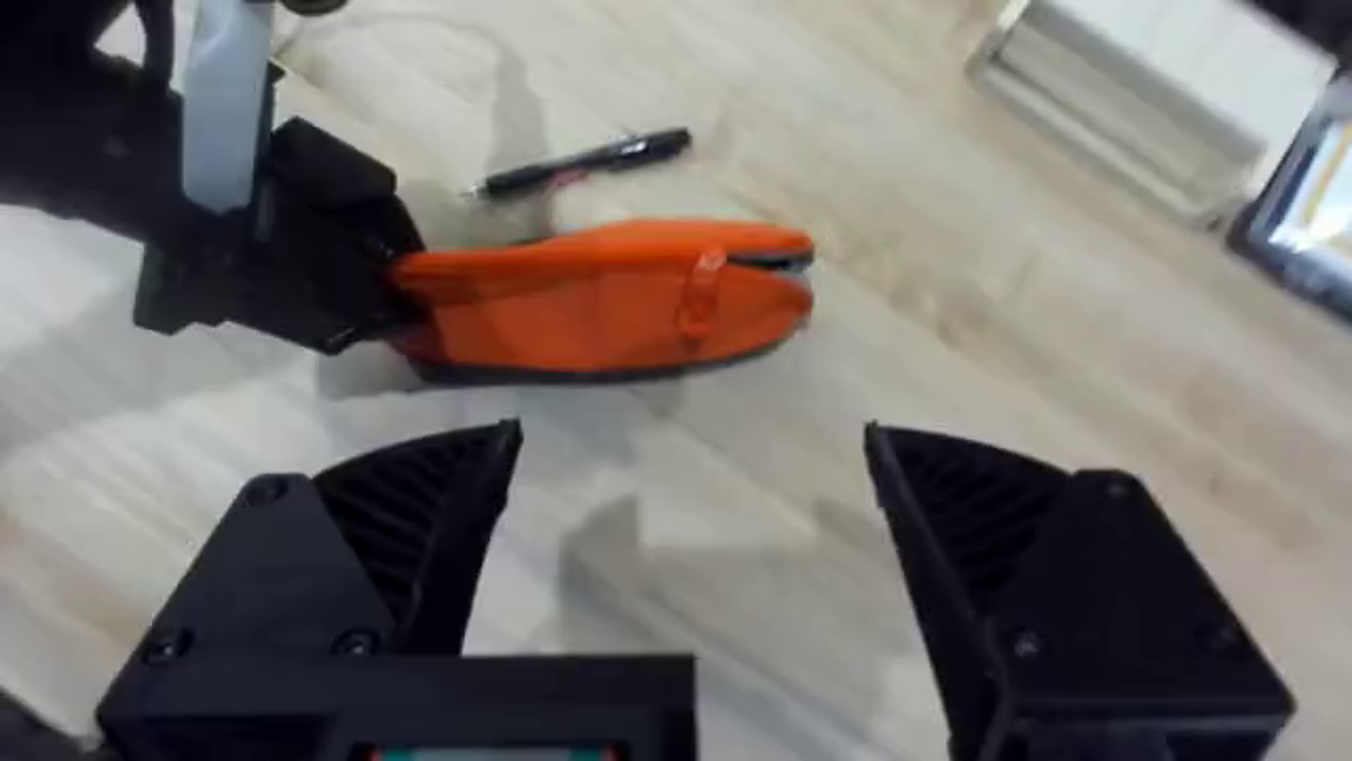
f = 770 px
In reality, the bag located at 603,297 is 79 mm wide.
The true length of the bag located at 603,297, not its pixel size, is 192 mm.
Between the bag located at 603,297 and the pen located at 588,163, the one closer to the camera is the bag.
